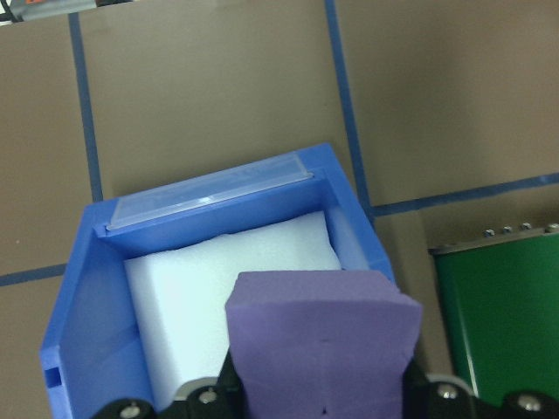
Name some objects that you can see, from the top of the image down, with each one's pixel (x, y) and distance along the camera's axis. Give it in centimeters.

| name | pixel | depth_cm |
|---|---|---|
| white foam pad | [180, 297] | 33.0 |
| blue plastic bin | [92, 354] | 25.9 |

